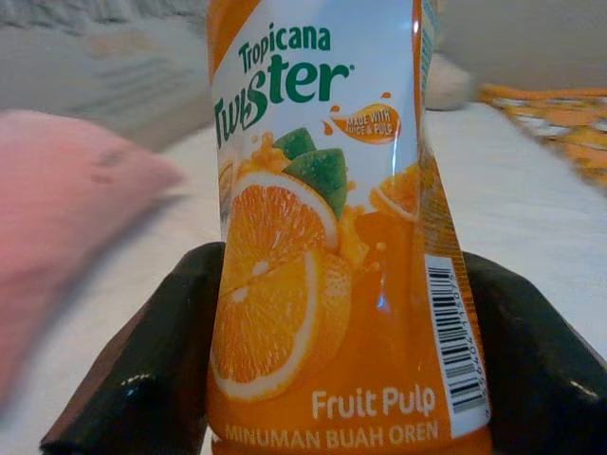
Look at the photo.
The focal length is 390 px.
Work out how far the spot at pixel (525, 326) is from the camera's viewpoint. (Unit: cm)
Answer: The camera is 6.2 centimetres from the spot at pixel (525, 326).
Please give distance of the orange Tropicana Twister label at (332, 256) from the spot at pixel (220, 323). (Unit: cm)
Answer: Roughly 2.4 centimetres in a straight line.
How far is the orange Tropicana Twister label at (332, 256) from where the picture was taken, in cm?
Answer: Close to 6.3 centimetres.
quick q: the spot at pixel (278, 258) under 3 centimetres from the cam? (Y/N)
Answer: N
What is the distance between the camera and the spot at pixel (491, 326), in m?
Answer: Roughly 0.070 metres.
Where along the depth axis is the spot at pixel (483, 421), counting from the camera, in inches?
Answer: Around 2.4 inches.
